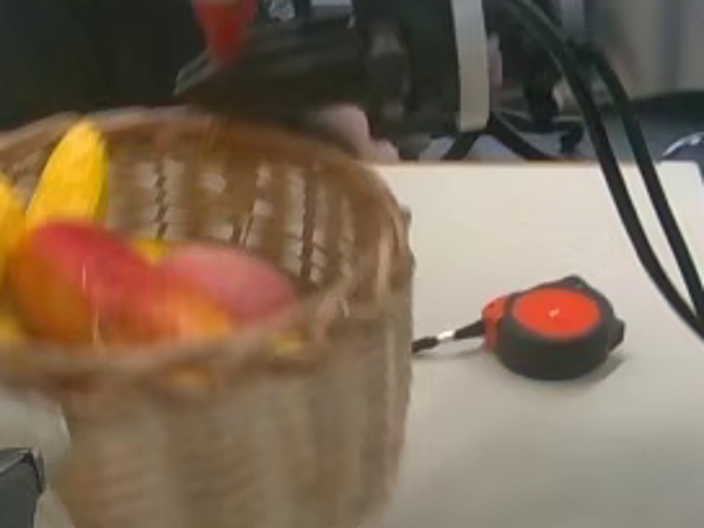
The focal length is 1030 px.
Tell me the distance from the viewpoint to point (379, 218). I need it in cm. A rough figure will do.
34 cm
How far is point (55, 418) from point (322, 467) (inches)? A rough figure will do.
3 in
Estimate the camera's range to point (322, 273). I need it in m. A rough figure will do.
0.37 m
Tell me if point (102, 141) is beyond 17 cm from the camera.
Yes
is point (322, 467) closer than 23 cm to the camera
No
